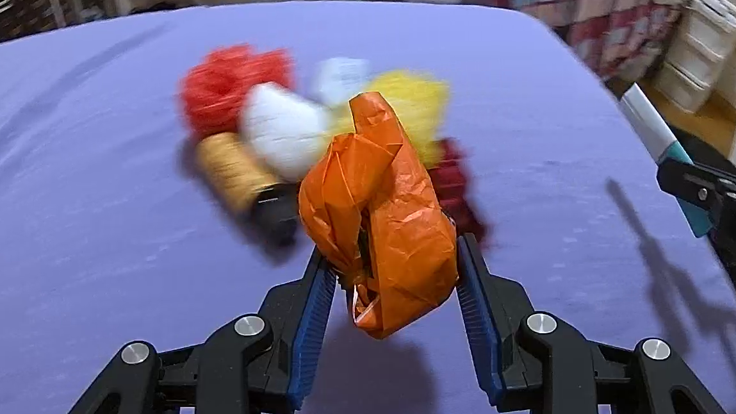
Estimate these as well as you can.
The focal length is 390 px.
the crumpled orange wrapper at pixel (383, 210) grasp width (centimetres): 3.6
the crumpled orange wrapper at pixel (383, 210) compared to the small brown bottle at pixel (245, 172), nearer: crumpled orange wrapper
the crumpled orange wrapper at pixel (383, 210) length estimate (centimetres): 5.4
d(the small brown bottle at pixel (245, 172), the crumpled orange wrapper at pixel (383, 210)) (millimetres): 104
